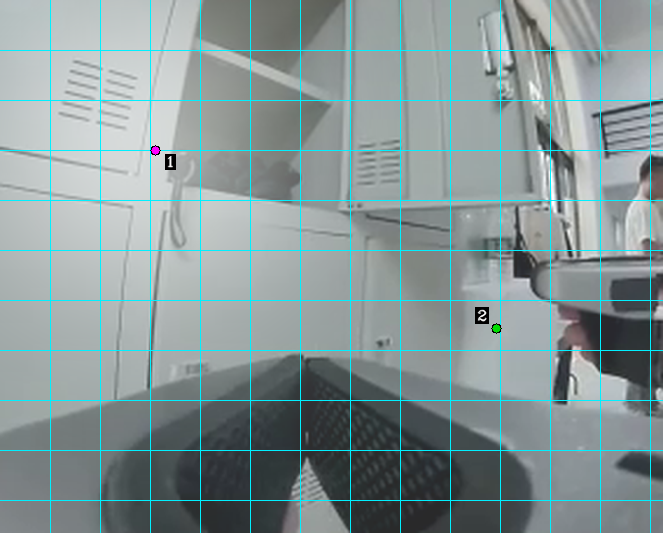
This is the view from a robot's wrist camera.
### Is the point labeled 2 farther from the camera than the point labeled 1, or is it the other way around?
The point labeled 2.

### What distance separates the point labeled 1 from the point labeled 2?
Approx. 74 cm.

